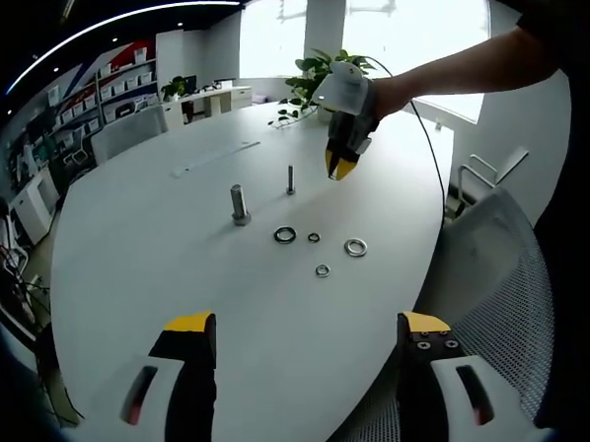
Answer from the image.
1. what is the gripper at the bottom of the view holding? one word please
nothing
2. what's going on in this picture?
a white table in an office has a couple of bolts and some metal and dark rings on it, with a plant behind them and someone's arm reaching in with a yellow-tipped gripper.
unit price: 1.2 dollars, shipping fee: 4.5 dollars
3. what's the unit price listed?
the unit price is 1.2 dollars.
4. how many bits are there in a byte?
eight bits
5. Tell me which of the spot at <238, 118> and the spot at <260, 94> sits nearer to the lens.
The spot at <238, 118>, it seems.
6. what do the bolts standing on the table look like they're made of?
metal, probably steel
